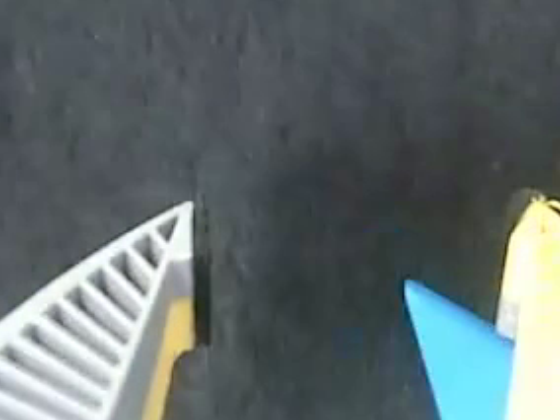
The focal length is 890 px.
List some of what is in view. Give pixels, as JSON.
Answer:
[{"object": "blue triangle", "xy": [456, 391]}]

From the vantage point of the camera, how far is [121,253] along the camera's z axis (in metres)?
0.117

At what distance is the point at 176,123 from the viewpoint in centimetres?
15.9

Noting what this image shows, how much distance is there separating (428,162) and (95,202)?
61 millimetres

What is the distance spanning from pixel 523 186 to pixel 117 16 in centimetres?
7.7

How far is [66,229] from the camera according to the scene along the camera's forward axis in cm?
16.6

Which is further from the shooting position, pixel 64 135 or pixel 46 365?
pixel 64 135

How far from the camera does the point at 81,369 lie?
0.100m

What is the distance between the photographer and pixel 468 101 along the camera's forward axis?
5.92 inches

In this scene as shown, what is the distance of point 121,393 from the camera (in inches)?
3.83

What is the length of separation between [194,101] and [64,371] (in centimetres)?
7.1

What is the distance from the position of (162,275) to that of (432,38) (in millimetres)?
66

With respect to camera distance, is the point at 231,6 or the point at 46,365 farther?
the point at 231,6

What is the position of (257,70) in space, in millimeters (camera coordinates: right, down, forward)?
(-4, -25, 156)

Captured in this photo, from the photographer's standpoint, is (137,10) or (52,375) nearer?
(52,375)

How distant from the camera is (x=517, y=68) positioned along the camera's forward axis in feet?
0.487

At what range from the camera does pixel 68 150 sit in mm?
164

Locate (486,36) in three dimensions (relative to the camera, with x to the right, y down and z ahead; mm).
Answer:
(35, -29, 149)
